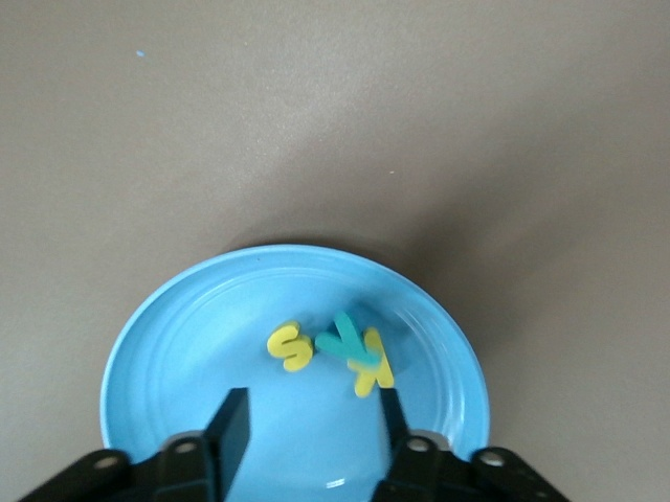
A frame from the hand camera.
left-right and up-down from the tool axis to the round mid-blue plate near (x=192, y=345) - Left: 0.07 m and up: 0.01 m
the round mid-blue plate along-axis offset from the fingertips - 0.05 m
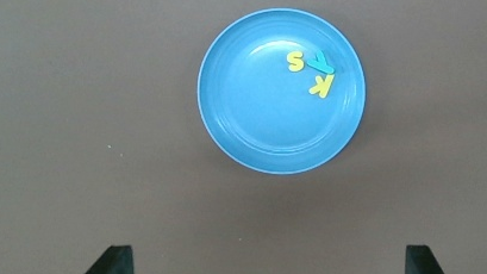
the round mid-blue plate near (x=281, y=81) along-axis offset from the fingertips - 0.40 m
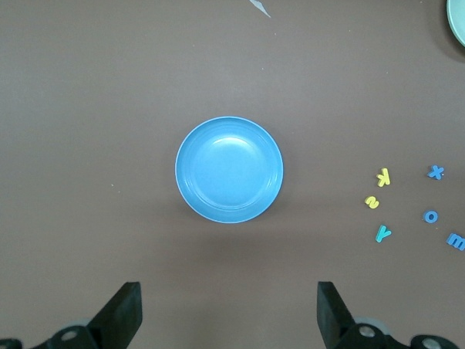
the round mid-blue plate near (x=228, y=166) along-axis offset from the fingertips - 0.40 m
